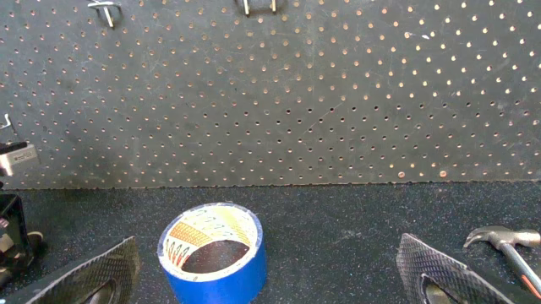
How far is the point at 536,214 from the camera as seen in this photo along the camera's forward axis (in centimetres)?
29.8

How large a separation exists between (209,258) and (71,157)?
0.262m

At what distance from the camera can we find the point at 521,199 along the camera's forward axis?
0.318 m

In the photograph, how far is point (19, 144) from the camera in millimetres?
303

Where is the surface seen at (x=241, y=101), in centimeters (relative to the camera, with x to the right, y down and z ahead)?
(-3.3, -6.3, 33.0)

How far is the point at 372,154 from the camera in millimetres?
345

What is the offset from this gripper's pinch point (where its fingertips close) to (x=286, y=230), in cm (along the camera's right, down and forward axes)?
(1.9, 5.4, 20.6)

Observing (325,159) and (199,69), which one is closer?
(199,69)

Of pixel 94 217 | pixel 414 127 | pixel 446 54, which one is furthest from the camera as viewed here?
pixel 94 217

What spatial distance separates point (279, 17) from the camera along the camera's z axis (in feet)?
0.940

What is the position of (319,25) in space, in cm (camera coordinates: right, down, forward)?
(5.3, -13.4, 28.7)

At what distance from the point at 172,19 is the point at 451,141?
1.149 ft

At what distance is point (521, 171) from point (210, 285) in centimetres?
38.8

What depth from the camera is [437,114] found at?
31.7cm

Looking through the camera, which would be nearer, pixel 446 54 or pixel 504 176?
pixel 446 54

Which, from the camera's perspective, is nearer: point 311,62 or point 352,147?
point 311,62

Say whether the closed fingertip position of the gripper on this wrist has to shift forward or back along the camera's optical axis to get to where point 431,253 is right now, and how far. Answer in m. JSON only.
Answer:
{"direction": "back", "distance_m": 0.017}

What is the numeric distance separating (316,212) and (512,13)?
11.03 inches

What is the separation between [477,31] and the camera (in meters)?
0.277

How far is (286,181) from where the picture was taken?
373mm

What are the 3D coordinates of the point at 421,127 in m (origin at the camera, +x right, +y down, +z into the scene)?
(0.180, -0.033, 0.325)

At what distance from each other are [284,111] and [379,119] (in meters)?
0.113

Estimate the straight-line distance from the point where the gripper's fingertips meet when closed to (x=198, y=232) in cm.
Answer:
20.1

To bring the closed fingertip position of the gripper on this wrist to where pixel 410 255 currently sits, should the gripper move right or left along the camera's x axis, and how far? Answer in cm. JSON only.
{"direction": "right", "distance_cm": 4.7}

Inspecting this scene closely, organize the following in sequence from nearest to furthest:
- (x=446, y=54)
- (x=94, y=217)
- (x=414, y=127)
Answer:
(x=446, y=54)
(x=414, y=127)
(x=94, y=217)

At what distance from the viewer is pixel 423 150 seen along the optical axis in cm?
33.7

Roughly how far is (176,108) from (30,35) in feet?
0.608
